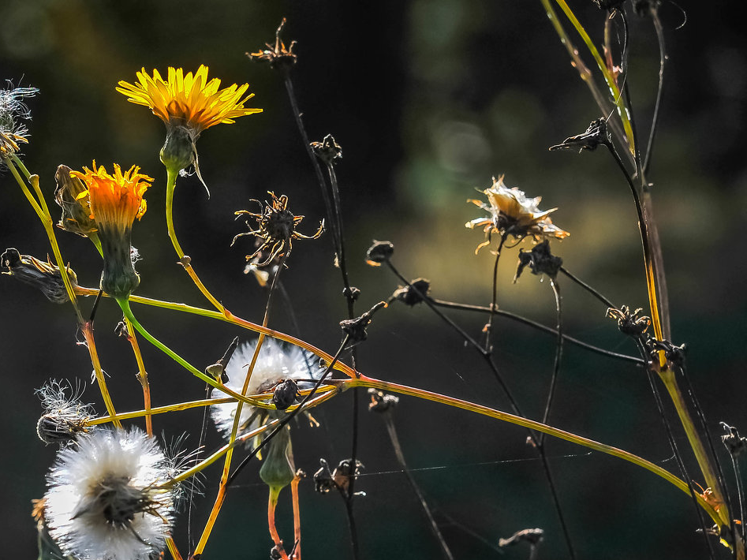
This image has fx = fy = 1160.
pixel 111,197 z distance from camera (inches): 9
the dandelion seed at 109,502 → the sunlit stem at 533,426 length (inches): 3
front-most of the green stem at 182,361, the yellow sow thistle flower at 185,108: green stem
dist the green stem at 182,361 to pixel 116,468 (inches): 1
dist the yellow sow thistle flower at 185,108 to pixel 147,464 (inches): 3
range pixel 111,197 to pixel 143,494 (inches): 2
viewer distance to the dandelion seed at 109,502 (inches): 8
